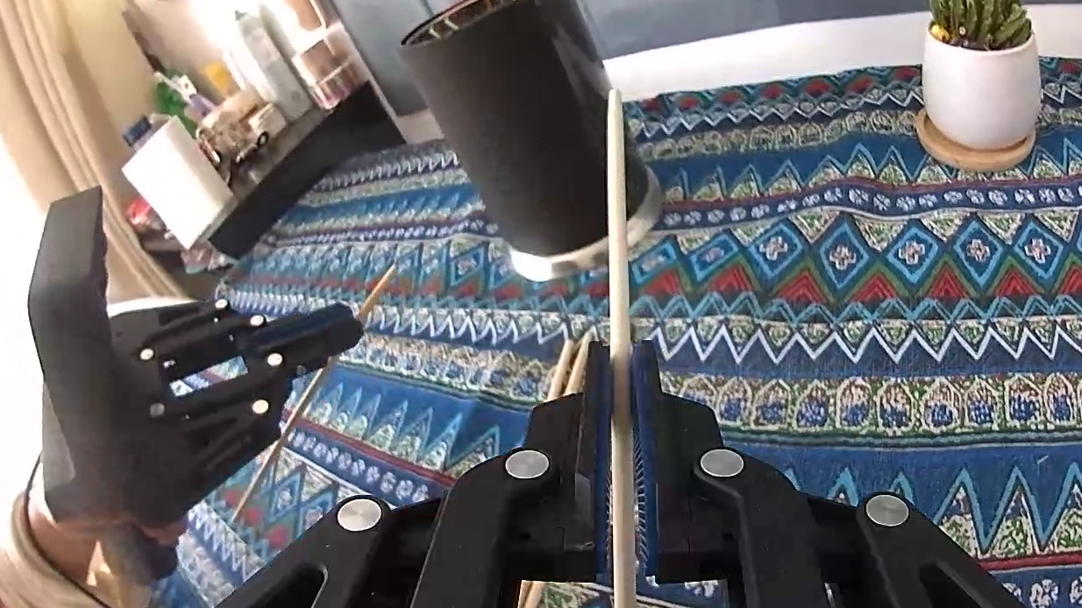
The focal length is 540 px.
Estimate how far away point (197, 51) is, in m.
0.830
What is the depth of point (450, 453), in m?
0.253
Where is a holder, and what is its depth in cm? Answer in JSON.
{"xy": [523, 134], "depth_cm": 28.4}
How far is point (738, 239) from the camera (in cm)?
30.0
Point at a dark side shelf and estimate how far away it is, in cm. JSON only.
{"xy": [278, 178], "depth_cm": 62.7}
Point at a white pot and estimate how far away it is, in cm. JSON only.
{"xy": [978, 80], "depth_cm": 23.3}
